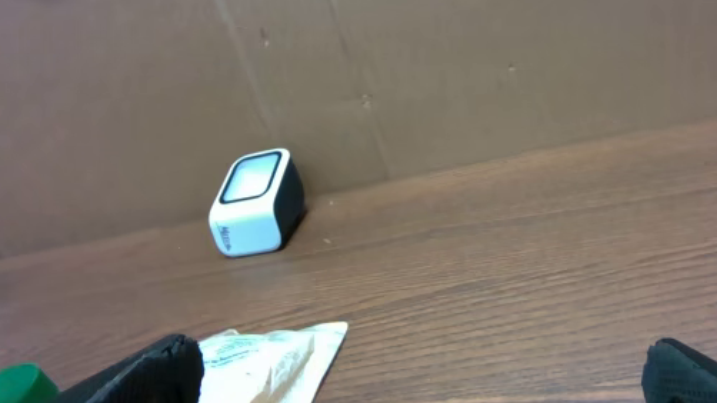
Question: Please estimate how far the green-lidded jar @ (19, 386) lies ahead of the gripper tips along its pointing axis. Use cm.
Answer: about 13.9 cm

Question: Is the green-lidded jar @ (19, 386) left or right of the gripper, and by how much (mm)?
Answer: left by 258 mm

